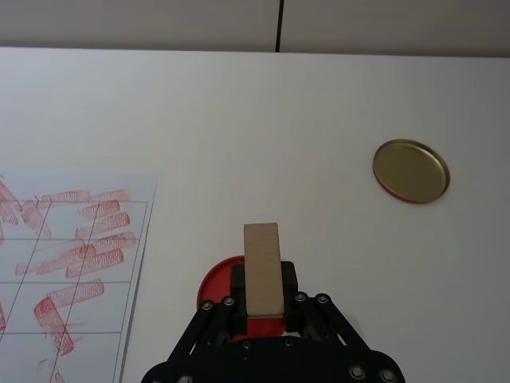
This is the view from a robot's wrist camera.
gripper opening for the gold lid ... 6.7 cm
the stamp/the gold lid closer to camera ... The stamp
